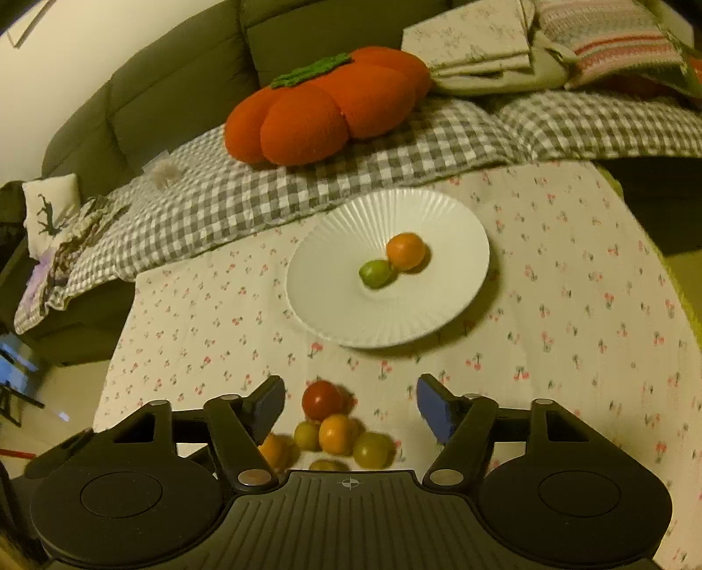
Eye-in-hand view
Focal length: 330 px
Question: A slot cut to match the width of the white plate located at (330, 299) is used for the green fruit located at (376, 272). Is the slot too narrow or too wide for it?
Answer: too wide

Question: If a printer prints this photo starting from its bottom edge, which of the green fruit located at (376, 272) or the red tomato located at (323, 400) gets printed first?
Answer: the red tomato

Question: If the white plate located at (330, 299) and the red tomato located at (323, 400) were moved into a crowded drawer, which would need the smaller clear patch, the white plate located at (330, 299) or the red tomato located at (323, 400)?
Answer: the red tomato

